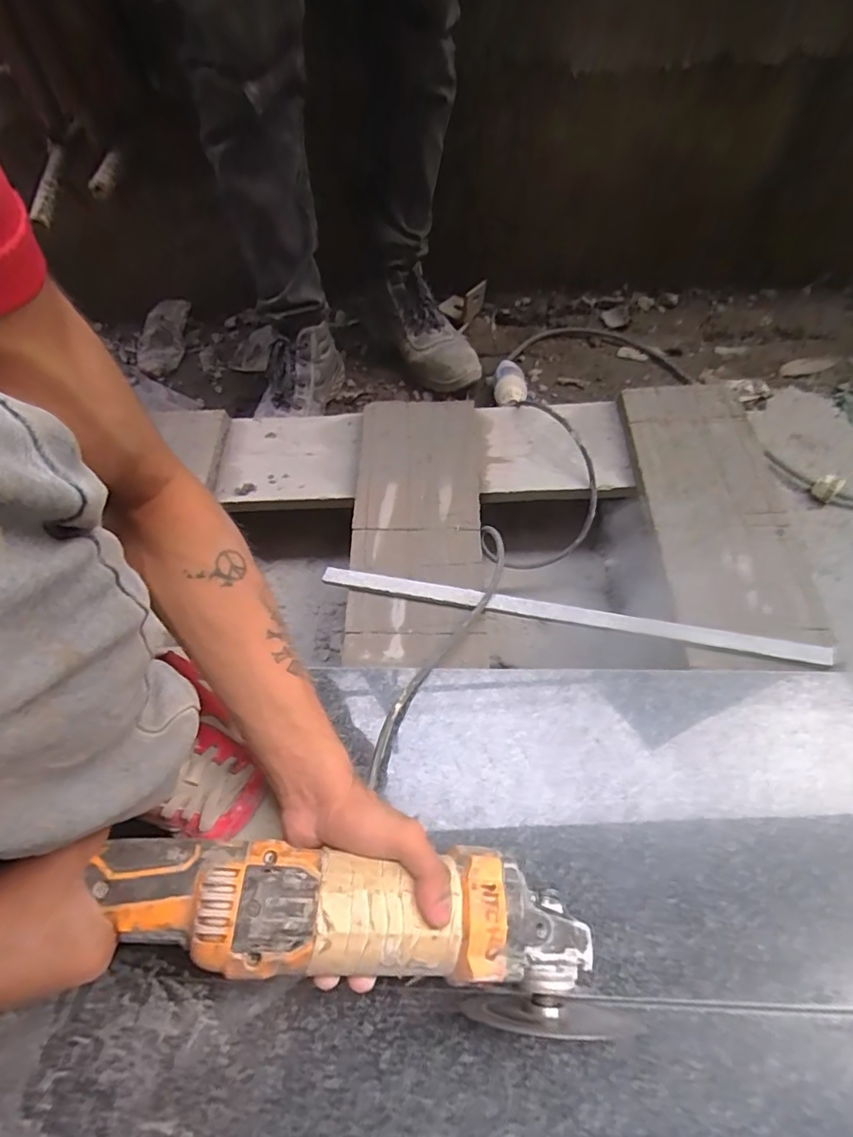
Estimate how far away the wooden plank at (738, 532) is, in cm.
58.0
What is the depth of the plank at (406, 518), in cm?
60.9
